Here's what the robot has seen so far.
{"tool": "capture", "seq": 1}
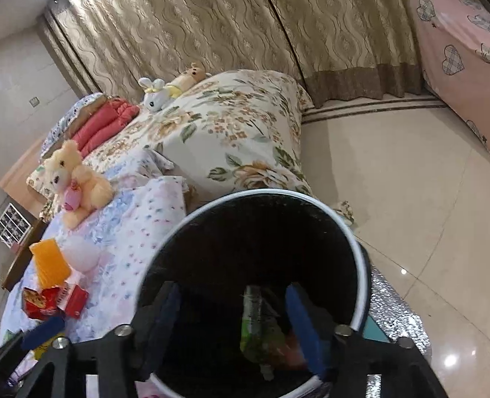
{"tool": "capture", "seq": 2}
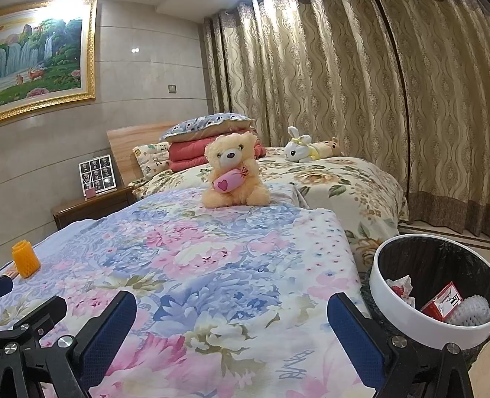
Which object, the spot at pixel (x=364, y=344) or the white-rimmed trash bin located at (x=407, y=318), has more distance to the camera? the white-rimmed trash bin located at (x=407, y=318)
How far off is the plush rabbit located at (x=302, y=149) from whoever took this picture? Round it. 118 cm
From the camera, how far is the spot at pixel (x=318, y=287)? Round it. 25 cm
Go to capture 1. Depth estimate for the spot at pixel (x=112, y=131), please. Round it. 107 cm
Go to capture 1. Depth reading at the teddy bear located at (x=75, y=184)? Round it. 44 cm
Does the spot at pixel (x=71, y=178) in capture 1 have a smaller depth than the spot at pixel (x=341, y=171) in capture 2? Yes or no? yes
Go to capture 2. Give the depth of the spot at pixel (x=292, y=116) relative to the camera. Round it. 189 cm
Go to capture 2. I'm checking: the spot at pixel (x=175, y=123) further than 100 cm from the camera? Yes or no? yes
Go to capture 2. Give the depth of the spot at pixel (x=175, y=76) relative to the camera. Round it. 201 cm
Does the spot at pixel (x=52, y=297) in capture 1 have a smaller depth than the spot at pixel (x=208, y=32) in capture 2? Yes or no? yes
